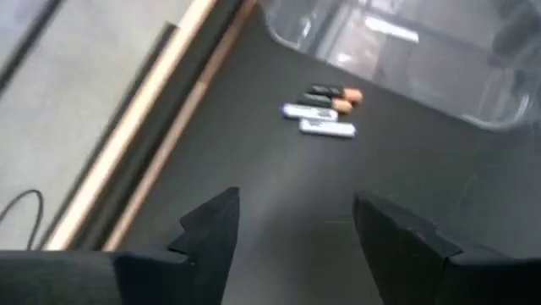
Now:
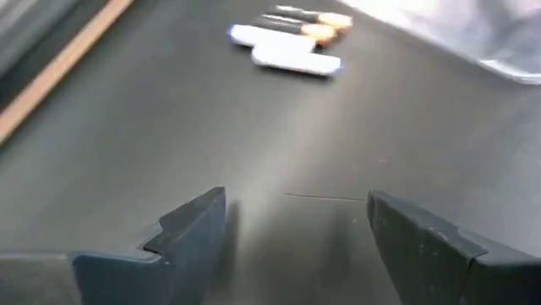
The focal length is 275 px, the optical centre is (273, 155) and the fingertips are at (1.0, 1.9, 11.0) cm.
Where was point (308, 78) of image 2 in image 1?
[336, 139]
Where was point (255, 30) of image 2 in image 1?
[300, 107]
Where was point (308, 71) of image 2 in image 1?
[336, 135]
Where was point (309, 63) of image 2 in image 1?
[334, 127]
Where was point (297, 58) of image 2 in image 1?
[327, 124]
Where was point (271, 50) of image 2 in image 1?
[311, 120]
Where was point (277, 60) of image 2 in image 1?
[314, 127]
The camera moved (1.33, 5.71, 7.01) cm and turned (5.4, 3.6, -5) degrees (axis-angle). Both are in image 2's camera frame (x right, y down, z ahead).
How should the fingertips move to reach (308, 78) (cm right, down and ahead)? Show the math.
In image 1: (336, 139)
Lens distortion: small
Without the rotation = (336, 139) rotated by (-5.4, -3.6, 5) degrees = (318, 170)
Shift in y = 170 - 78 = 92 px
Pixels from centre = 170 - 155 = 15 px
Depth = (focal length × move down - pixels from centre × move ahead) / shift = (275 × 5.71 - 15 × 7.01) / 92 = (1570.25 - 105.15) / 92 = 1465.1 / 92 = 15.9 cm
Right of the camera = (x - centre x) × depth / focal length = (308 - 273) × 15.9 / 275 = 2.0 cm
Down from the camera = (y - centre y) × depth / focal length = (78 - 155) × 15.9 / 275 = -4.5 cm
From the fingertips = (right, down, depth) - fingertips = (2.0, -4.5, 15.9) - (1.0, 1.9, 11.0) = (1.0, -6.4, 4.9) cm
Between the fingers? no
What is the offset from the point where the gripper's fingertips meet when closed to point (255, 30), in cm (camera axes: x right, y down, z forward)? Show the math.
In image 1: (300, 107)
Lens distortion: small
Without the rotation = (300, 107) rotated by (-5.4, -3.6, 5) degrees = (285, 135)
Shift in y = 135 - 30 = 105 px
Pixels from centre = 135 - 155 = -20 px
Depth = (focal length × move down - pixels from centre × move ahead) / shift = (275 × 5.71 - (-20) × 7.01) / 105 = (1570.25 - (-140.2)) / 105 = 1710.45 / 105 = 16.3 cm
Right of the camera = (x - centre x) × depth / focal length = (255 - 273) × 16.3 / 275 = -1.1 cm
Down from the camera = (y - centre y) × depth / focal length = (30 - 155) × 16.3 / 275 = -7.4 cm
From the fingertips = (right, down, depth) - fingertips = (-1.1, -7.4, 16.3) - (1.0, 1.9, 11.0) = (-2.1, -9.3, 5.3) cm
Between the fingers? no
